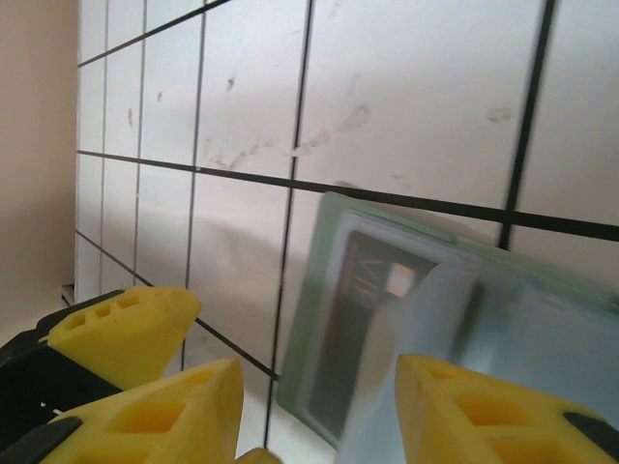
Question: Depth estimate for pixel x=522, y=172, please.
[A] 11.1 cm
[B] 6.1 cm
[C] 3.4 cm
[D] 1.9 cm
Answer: [A] 11.1 cm

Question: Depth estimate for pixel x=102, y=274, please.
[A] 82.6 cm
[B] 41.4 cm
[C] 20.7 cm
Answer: [B] 41.4 cm

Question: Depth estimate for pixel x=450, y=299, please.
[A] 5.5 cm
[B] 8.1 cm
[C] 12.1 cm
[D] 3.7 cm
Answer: [C] 12.1 cm

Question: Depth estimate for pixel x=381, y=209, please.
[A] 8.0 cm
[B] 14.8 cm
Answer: [B] 14.8 cm

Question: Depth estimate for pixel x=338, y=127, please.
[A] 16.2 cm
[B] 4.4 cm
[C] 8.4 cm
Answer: [A] 16.2 cm

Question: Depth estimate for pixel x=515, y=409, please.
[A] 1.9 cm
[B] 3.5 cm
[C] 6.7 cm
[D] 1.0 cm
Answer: [C] 6.7 cm

